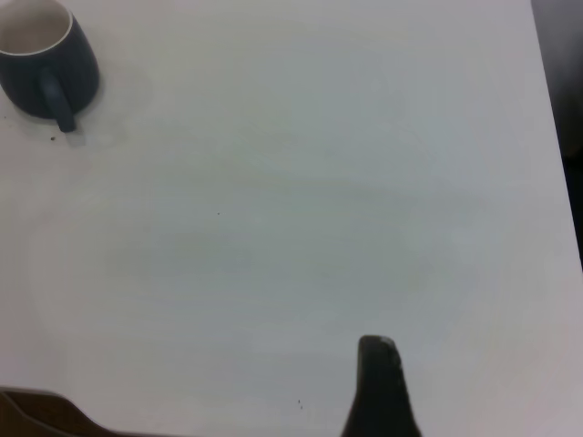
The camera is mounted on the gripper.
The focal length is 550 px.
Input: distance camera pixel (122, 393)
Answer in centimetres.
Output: 44.3 cm
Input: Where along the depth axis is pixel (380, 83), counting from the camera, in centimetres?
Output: 60.1 cm
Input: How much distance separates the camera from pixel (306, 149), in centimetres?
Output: 55.8 cm
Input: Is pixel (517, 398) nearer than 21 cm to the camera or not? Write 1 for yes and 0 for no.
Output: 0
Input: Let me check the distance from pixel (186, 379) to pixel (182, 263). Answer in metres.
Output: 0.102 m
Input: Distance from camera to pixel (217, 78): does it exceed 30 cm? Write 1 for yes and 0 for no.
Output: 1
